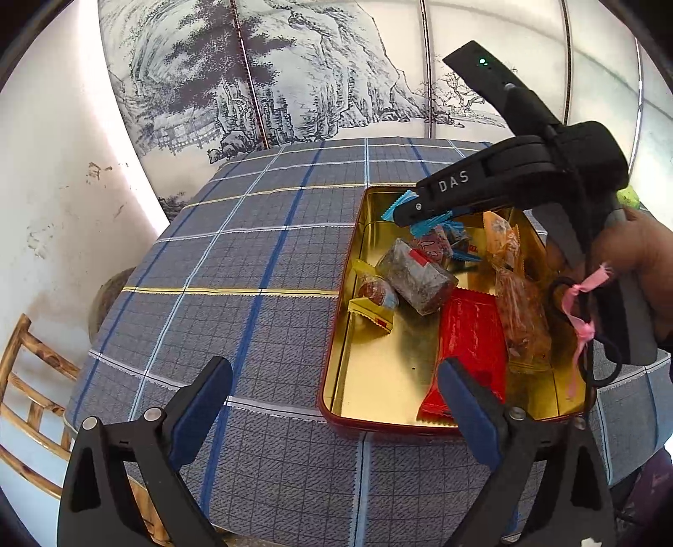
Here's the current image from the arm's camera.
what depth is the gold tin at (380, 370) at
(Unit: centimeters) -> 17.9 centimeters
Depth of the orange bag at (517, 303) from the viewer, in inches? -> 6.5 inches
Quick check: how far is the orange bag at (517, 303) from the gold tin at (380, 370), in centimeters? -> 11.9 centimeters
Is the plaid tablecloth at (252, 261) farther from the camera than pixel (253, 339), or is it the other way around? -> the plaid tablecloth at (252, 261)
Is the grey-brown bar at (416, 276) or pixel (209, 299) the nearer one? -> the grey-brown bar at (416, 276)
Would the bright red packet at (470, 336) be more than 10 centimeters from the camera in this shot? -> yes
